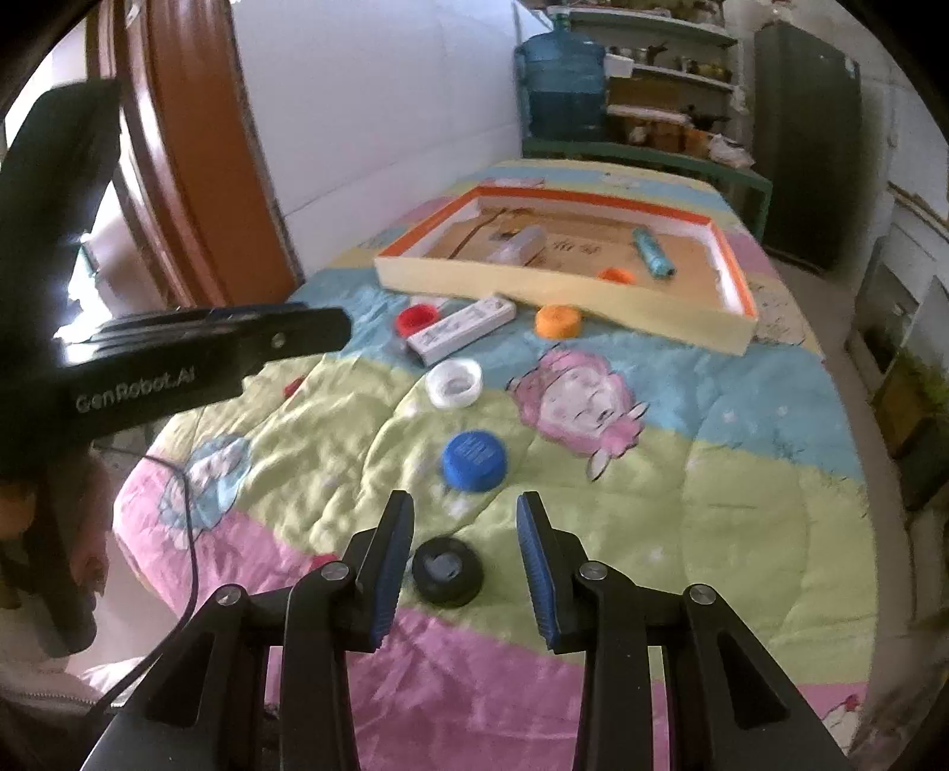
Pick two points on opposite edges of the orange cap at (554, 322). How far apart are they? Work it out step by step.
Real size ~ 3.1 cm
Edge pixels: (534, 322), (582, 322)
Apparent size = 582 - 534 = 48 px
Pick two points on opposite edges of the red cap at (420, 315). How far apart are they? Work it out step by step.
Real size ~ 3.4 cm
Edge pixels: (395, 329), (436, 307)
Apparent size = sqrt((436 - 395)**2 + (329 - 307)**2) = 47 px
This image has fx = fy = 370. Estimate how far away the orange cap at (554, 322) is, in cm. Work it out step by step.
Distance = focal length * real size / apparent size = 370 * 3.1 / 48 = 23.9 cm
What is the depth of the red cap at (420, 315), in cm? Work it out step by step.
Distance = focal length * real size / apparent size = 370 * 3.4 / 47 = 26.8 cm
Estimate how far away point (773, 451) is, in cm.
15.5
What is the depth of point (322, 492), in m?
0.177
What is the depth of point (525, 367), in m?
0.220
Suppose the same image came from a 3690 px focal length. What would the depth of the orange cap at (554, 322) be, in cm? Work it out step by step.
Distance = focal length * real size / apparent size = 3690 * 3.1 / 48 = 238.3 cm
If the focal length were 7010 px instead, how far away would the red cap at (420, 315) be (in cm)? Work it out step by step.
Distance = focal length * real size / apparent size = 7010 * 3.4 / 47 = 507.1 cm
